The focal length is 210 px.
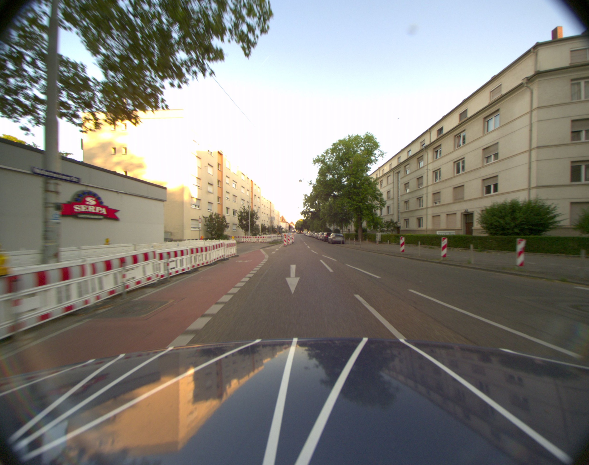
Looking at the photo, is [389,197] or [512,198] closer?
[512,198]

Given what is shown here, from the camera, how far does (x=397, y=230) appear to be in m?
35.2

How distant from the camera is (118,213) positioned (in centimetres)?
1024

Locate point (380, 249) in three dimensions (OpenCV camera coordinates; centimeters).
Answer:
(754, 134, 1851)

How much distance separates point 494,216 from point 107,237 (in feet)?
77.5

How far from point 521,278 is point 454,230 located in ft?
66.2

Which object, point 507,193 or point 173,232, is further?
point 173,232

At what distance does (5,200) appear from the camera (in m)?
6.52

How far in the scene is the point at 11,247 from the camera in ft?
22.0

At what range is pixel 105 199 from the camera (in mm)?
9681

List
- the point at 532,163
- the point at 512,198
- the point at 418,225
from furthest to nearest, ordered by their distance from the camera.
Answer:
1. the point at 418,225
2. the point at 512,198
3. the point at 532,163

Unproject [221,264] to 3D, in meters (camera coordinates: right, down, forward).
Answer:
(-4.27, 1.69, 11.87)

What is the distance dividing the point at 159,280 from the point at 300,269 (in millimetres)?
5476

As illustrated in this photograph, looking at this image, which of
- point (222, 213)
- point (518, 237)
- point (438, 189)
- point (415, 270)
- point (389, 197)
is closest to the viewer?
point (415, 270)

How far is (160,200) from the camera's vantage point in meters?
12.9

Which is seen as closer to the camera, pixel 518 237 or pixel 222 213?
pixel 518 237

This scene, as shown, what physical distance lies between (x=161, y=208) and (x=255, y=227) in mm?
33977

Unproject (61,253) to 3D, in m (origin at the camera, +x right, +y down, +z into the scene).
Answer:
(-6.94, 0.57, 6.13)

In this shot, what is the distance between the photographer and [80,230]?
8.61 m

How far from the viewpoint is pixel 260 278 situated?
7844 mm

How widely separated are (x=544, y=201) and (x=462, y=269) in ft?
45.9

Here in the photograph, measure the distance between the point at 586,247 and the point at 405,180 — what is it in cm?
2678

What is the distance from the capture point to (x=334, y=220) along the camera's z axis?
4340cm
